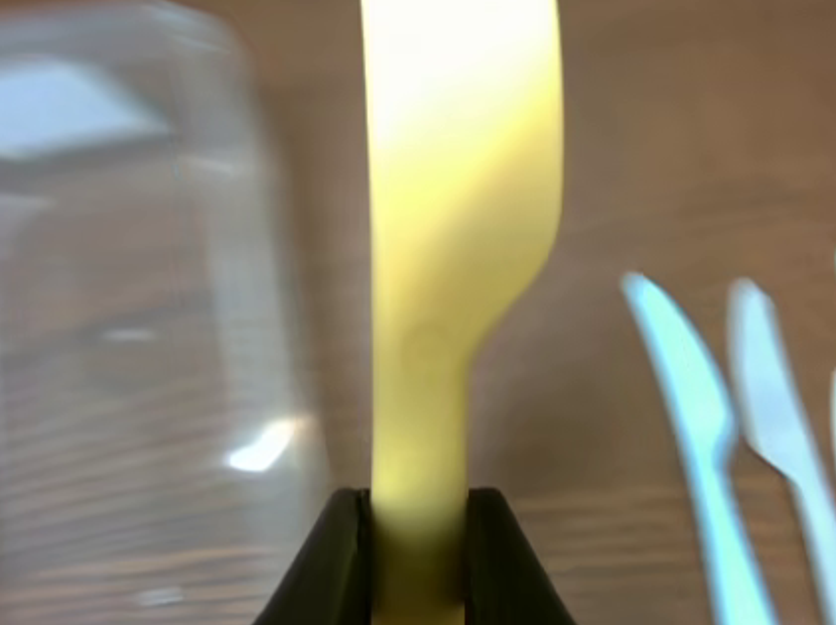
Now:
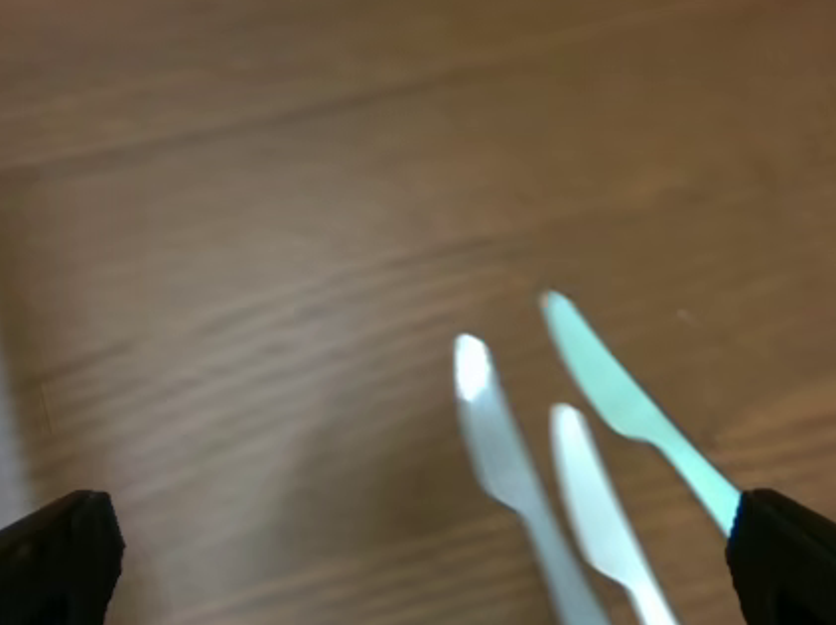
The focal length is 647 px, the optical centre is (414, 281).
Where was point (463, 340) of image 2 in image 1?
[742, 283]
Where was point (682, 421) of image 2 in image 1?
out of view
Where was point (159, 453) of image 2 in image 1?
hidden
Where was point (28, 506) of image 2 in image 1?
[305, 393]
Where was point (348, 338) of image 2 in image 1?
[622, 271]
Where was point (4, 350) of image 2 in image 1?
[292, 245]
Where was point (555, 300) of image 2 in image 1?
out of view
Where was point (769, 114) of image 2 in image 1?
out of view
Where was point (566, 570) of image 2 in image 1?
out of view
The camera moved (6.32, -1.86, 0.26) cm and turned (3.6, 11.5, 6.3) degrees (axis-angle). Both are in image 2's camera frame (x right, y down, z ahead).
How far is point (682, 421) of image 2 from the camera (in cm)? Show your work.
Same point in image 1: out of view, so can't triangulate
Depth ≈ 30.2 cm
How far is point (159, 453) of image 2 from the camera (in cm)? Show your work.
Same point in image 1: hidden, so can't triangulate
Depth ≈ 27.7 cm
